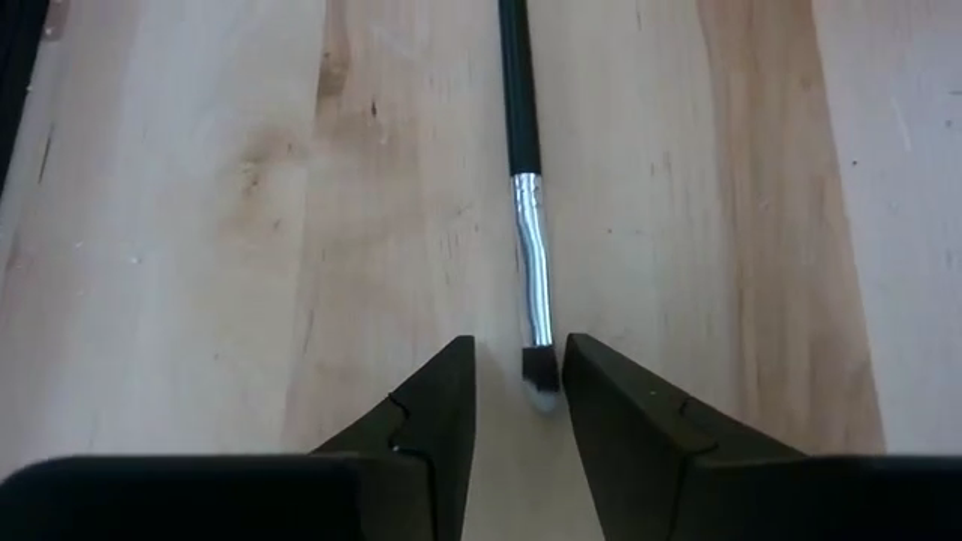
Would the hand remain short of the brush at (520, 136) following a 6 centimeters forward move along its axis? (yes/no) no
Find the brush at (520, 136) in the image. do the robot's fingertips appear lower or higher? lower
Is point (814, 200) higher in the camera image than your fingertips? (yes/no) yes
